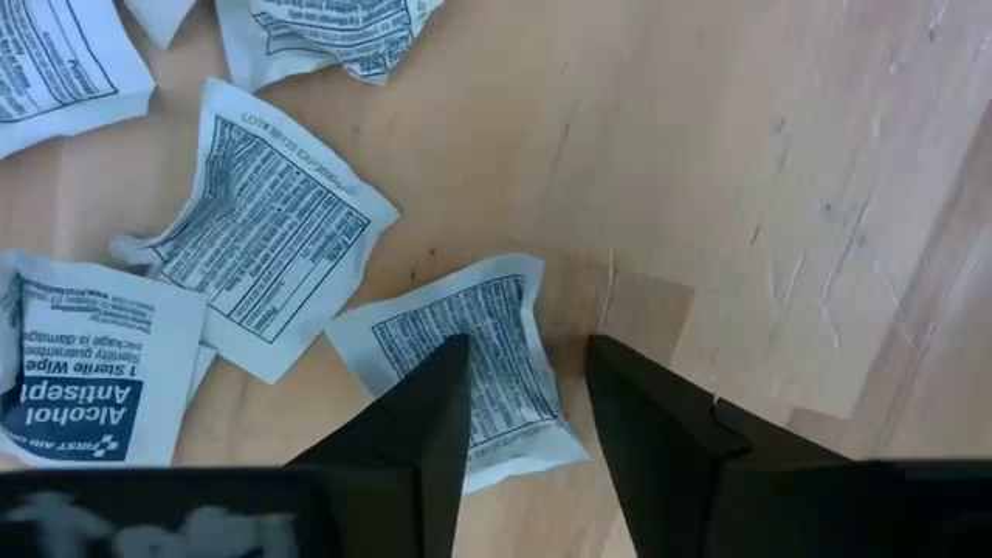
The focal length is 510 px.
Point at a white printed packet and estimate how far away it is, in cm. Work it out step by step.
Location: (267, 242)
Edge pixels: (199, 292), (316, 139)
Span in the image = √((316 − 199)² + (292 − 139)²) = 193 px
Real span ≈ 3.9 cm
Depth = focal length × real span / span in the image = 510 × 3.9 / 193 = 10.3 cm
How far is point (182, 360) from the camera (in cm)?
10.5
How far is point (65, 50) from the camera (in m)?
0.094
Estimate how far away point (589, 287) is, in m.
0.106
